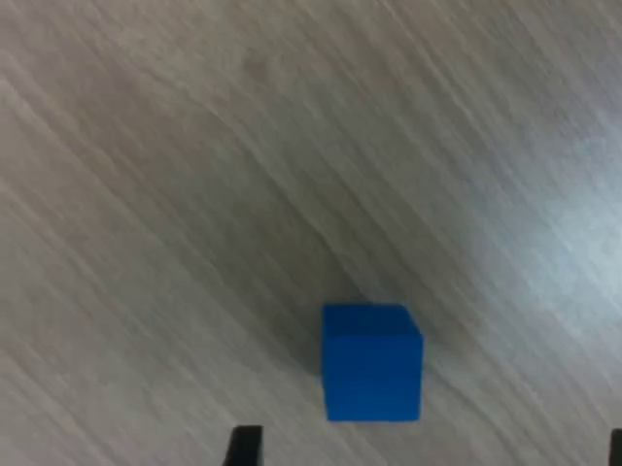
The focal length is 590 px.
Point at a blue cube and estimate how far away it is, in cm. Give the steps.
Location: (372, 342)
Edge pixels: (372, 304), (372, 420)
Apparent size = 420 - 304 = 116 px
True size ≈ 3.4 cm
Depth = focal length × true size / apparent size = 590 × 3.4 / 116 = 17.3 cm
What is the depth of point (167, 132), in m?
0.168
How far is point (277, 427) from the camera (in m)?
0.192
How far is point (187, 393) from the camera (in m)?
0.188
